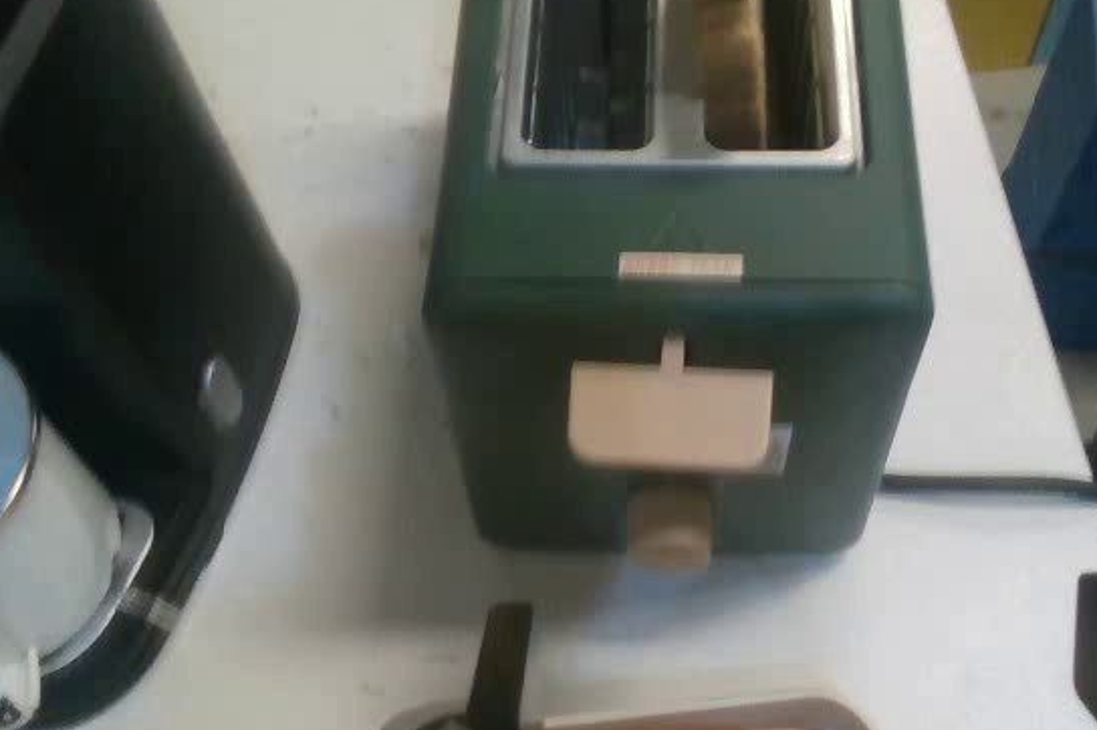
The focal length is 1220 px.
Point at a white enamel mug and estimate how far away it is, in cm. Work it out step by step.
Position in the image: (25, 521)
Edges: (27, 388), (27, 720)
Apparent size = 720 - 388 = 332 px
True size ≈ 9.5 cm
Distance from the camera = focal length * true size / apparent size = 1220 * 9.5 / 332 = 34.9 cm
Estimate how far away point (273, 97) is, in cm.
54.1
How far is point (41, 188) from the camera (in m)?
0.311
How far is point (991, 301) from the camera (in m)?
0.479
